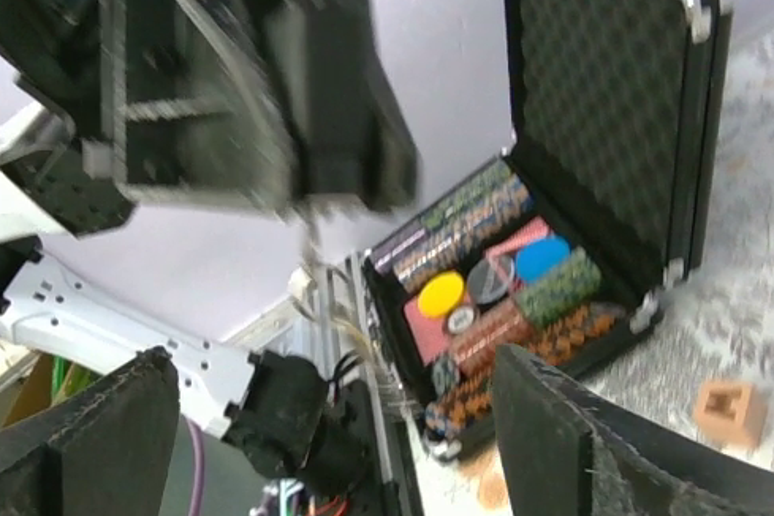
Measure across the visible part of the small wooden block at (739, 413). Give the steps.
Actual size ~ 4.0 cm
Opposite edges: (696, 405), (764, 419)
Size in pixels = sqrt((764 - 696)**2 + (419 - 405)**2) = 69 px
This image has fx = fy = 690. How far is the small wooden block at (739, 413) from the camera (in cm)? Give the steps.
Depth = focal length * actual size / size in pixels = 690 * 4.0 / 69 = 40.0 cm
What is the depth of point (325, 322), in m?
0.80
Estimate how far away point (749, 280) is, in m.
0.49
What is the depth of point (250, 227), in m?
0.82
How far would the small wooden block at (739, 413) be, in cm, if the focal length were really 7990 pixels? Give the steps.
Depth = focal length * actual size / size in pixels = 7990 * 4.0 / 69 = 463.2 cm
